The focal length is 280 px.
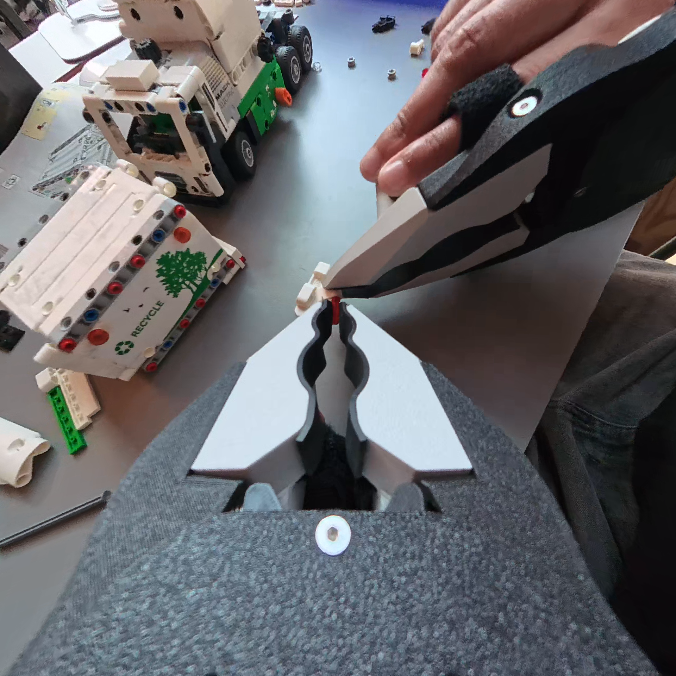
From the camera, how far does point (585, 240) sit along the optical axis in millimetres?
172

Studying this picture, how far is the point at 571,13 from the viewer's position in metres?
0.094

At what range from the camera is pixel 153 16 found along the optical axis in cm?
17.0

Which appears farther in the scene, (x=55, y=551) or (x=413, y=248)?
(x=55, y=551)

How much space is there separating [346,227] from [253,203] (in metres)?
0.080

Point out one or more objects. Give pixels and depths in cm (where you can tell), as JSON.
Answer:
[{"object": "grey table", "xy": [457, 358], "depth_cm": 15.6}, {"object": "small red pin", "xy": [335, 310]}]

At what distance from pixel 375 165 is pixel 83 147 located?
0.989 feet

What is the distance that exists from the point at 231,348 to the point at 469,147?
15.6cm

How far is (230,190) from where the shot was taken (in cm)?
21.0

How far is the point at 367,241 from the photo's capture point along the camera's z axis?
0.412 ft

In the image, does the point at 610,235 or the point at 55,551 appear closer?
the point at 55,551

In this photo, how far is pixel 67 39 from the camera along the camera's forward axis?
37.3 centimetres

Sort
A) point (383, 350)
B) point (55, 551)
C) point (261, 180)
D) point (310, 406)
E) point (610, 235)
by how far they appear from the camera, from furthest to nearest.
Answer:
point (261, 180) > point (610, 235) > point (55, 551) > point (383, 350) > point (310, 406)

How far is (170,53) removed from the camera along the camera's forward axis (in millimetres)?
175

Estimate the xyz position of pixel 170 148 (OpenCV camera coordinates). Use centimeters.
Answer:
(-11.2, -12.7, 19.0)

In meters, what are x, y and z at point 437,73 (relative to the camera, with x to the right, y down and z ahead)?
(0.037, -0.100, 0.107)

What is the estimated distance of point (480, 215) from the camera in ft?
0.372

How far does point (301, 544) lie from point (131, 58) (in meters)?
0.283
